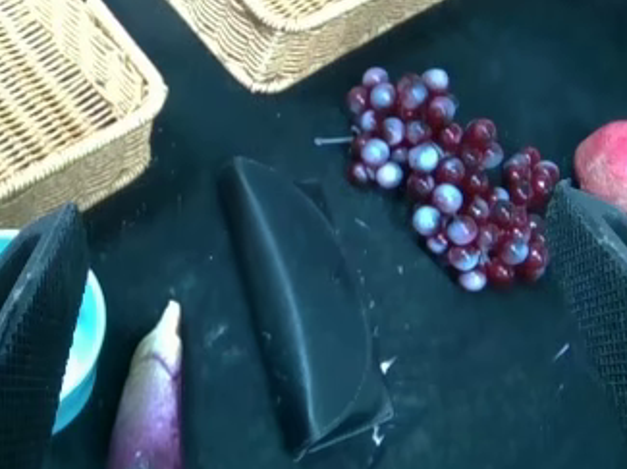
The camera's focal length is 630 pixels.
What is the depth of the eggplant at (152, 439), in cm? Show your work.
Real size ≈ 3.3 cm
Edge pixels: (111, 441), (181, 439)
Size in pixels = √((181 - 111)² + (441 - 439)²) = 70 px
Depth = focal length · real size / size in pixels = 630 · 3.3 / 70 = 29.7 cm
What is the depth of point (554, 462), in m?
0.385
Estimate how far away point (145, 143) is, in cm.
37.2
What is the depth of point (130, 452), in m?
0.292
